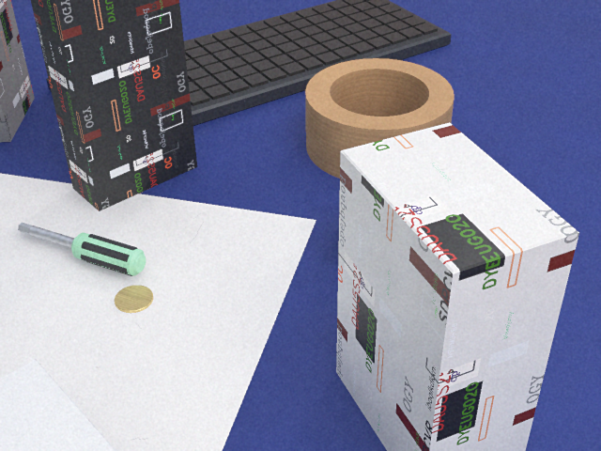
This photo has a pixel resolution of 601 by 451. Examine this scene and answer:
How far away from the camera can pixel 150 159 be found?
593mm

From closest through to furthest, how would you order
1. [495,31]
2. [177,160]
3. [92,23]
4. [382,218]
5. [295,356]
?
[382,218]
[295,356]
[92,23]
[177,160]
[495,31]

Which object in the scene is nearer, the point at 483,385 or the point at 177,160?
the point at 483,385

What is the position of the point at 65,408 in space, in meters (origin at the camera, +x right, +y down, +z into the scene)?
(-0.101, 0.078, 0.349)

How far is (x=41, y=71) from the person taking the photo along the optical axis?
2.497ft

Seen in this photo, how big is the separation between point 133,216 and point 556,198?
0.305 metres

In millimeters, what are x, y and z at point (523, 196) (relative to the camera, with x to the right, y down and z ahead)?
(93, -12, 339)

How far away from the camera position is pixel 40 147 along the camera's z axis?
2.153ft

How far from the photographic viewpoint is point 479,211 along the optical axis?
0.331m

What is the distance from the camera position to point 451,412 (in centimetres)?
35.5

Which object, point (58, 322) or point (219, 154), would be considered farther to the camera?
point (219, 154)

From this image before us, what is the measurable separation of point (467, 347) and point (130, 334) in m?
0.229

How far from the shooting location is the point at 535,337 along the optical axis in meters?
0.350

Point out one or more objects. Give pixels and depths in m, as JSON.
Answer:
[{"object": "box", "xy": [445, 292], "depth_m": 0.311}]

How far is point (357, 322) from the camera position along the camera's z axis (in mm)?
408

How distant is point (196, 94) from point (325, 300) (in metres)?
0.259

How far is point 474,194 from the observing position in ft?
1.118

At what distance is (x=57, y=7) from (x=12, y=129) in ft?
0.670
